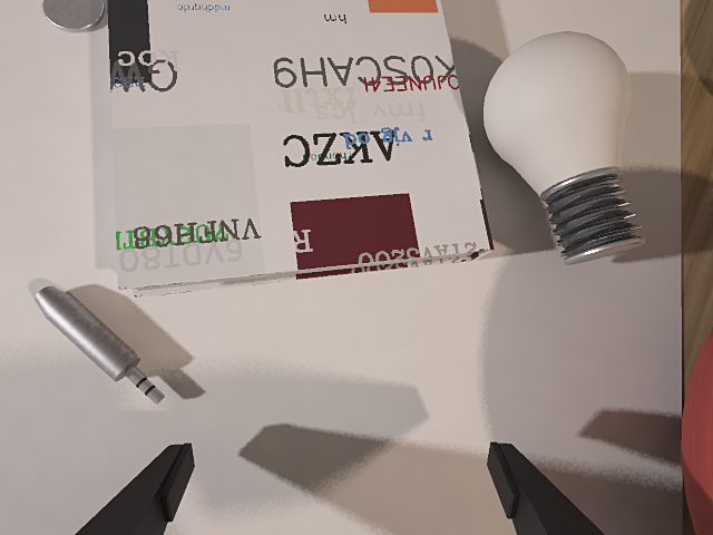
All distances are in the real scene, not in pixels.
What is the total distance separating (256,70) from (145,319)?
0.091m

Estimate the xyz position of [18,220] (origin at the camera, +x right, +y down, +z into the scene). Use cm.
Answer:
(-11.0, -1.5, 14.4)

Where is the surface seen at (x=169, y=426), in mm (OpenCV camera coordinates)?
(-58, 49, 138)

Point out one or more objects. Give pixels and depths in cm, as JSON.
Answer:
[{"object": "book", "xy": [286, 142], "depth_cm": 14.8}, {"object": "coin", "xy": [74, 13], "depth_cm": 16.1}, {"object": "bulb", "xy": [567, 137], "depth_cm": 14.1}, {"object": "plug", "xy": [94, 339], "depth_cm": 13.2}]

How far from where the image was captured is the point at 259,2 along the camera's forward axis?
15.8 centimetres

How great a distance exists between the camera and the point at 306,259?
0.461ft

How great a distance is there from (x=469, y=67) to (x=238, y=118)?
0.101 metres

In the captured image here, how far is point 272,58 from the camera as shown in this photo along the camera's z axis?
15.4cm

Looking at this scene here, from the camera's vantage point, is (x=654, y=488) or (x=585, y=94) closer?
(x=585, y=94)

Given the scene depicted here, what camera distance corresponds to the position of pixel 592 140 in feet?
0.458

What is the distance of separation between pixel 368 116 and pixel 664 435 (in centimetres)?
15.9

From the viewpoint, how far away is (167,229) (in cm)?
13.5

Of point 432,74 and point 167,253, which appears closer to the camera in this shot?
point 167,253

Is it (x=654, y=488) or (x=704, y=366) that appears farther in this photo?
(x=654, y=488)

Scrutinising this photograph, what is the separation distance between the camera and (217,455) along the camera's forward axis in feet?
0.455

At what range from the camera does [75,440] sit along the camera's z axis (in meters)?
0.133

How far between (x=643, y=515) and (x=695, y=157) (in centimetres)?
15.0

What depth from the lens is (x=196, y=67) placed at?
5.85 inches
